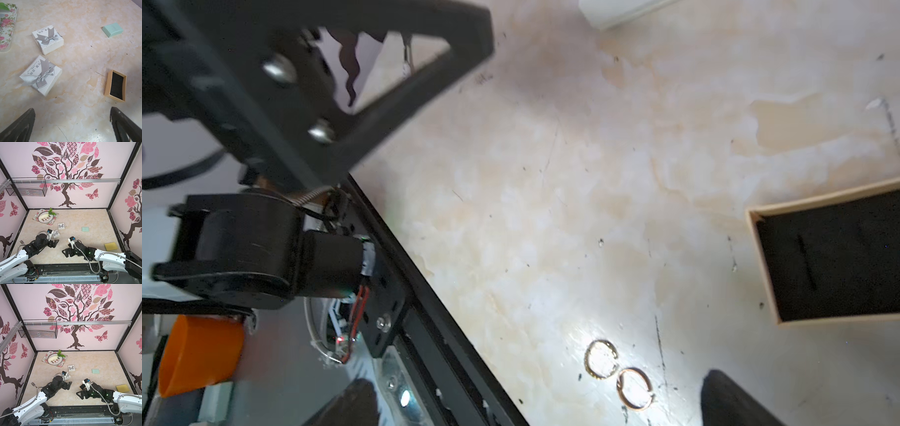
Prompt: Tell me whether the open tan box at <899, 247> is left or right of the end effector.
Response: right

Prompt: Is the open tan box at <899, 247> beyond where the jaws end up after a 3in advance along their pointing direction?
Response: No

